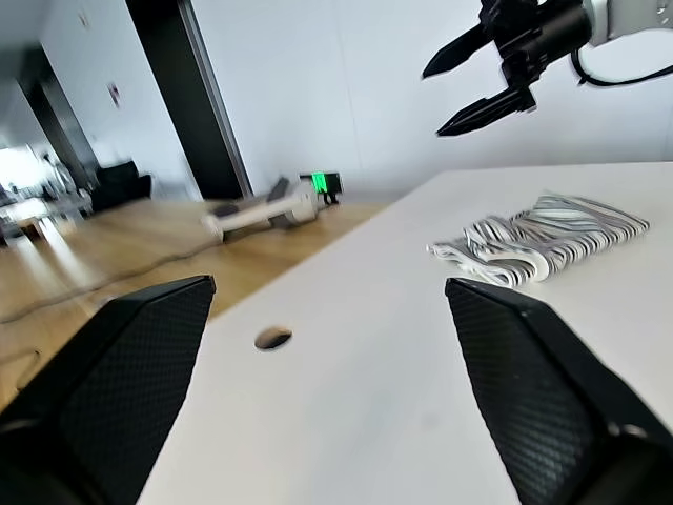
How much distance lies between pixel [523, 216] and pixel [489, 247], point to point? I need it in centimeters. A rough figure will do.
13

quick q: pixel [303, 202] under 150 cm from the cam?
Yes

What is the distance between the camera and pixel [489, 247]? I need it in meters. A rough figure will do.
0.42

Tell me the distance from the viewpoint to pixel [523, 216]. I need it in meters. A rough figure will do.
0.50

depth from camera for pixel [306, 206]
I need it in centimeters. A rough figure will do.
76

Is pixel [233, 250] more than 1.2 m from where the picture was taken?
No

